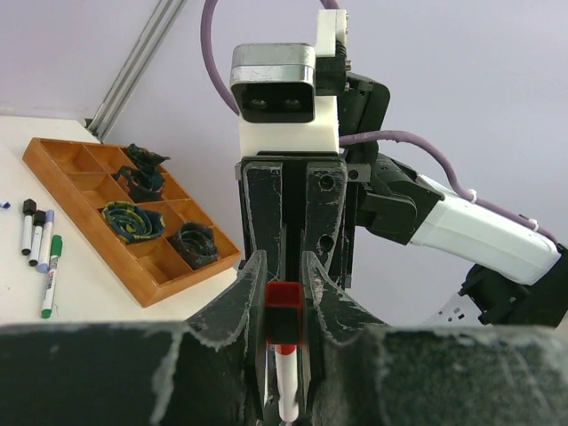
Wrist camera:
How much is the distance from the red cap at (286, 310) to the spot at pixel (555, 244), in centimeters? It comes to 39.9 centimeters.
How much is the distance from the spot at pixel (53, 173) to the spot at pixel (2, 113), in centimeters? It comes to 20.4 centimeters.
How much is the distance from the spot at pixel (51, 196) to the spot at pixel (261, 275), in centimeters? It comes to 60.5 centimeters.
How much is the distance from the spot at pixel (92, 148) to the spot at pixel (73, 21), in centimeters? It comes to 23.0 centimeters.
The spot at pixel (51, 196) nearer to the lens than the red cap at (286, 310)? No
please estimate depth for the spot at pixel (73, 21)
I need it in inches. Around 25.0 inches.
